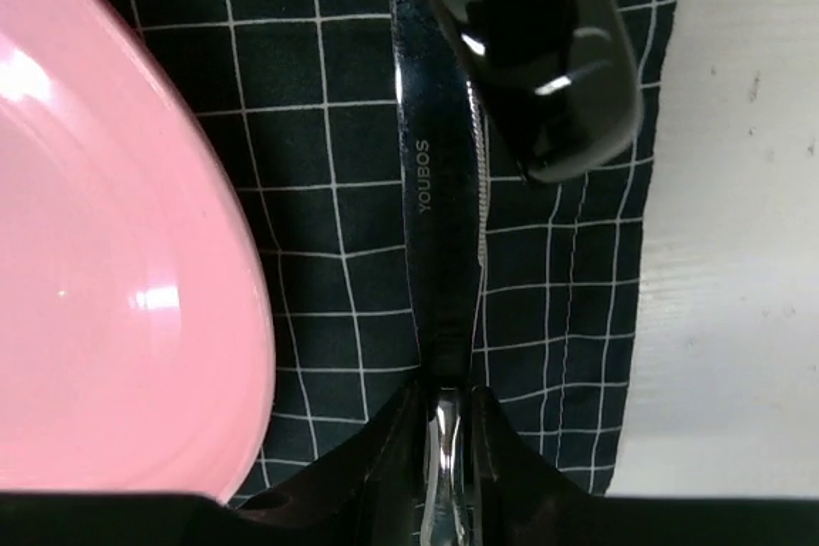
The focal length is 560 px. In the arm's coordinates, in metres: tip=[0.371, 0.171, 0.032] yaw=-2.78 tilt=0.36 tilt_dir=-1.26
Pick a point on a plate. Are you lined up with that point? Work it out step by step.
Plate: at (137, 344)
Where the gripper would land: (445, 398)
Gap right in the picture ≈ -0.084 m
Gap up in the picture ≈ 0.012 m
Picture right, in the arm's axes = (cos(yaw), sin(yaw)) = (cos(-2.78), sin(-2.78)) = (-0.935, -0.354)
Picture up, in the arm's axes = (-sin(yaw), cos(yaw)) = (0.354, -0.935)
Move = gap right × picture right + gap up × picture up = -0.084 × (-0.935, -0.354) + 0.012 × (0.354, -0.935) = (0.083, 0.019) m
New position = tip + move = (0.371, 0.171) + (0.083, 0.019) = (0.454, 0.190) m
Distance to move = √(0.083² + 0.019²) = 0.085 m
Lined up (within 0.02 m)? 0.085 ≥ 0.02, so no
